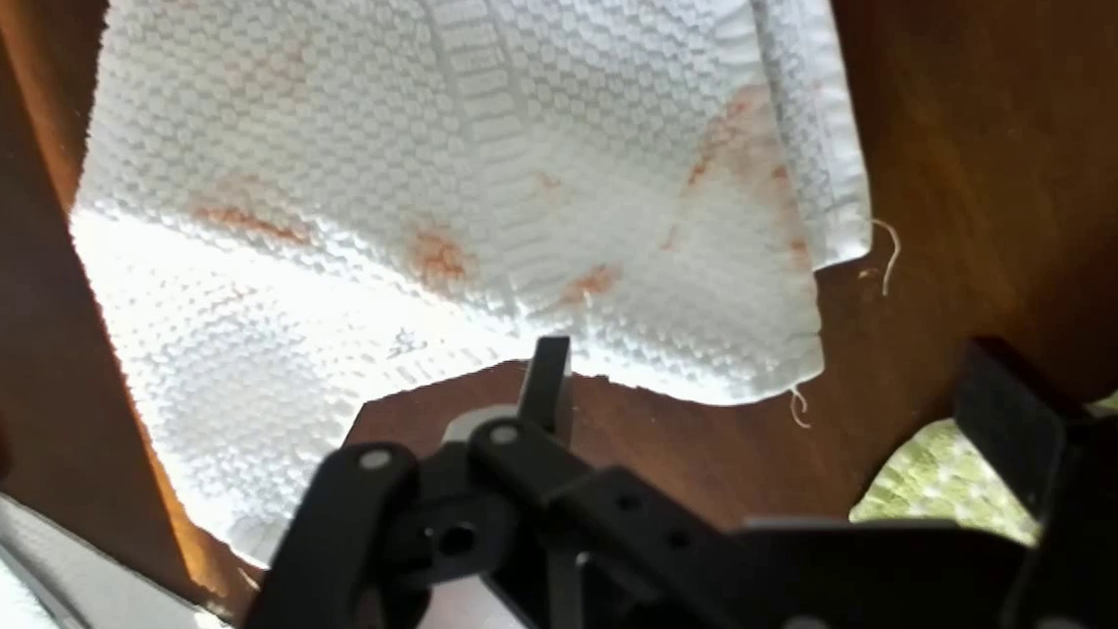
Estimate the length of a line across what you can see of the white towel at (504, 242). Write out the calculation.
Real span ≈ 20.8 cm
Endpoints: (74, 242), (870, 242)
Span in pixels = 870 - 74 = 796 px
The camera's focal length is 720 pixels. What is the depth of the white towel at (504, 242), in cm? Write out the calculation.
Distance from the camera = focal length × real span / span in pixels = 720 × 20.8 / 796 = 18.8 cm
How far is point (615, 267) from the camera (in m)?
0.181
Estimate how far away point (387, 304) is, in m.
0.186
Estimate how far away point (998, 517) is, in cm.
19.2
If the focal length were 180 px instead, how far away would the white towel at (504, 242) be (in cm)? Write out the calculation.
Distance from the camera = focal length × real span / span in pixels = 180 × 20.8 / 796 = 4.7 cm
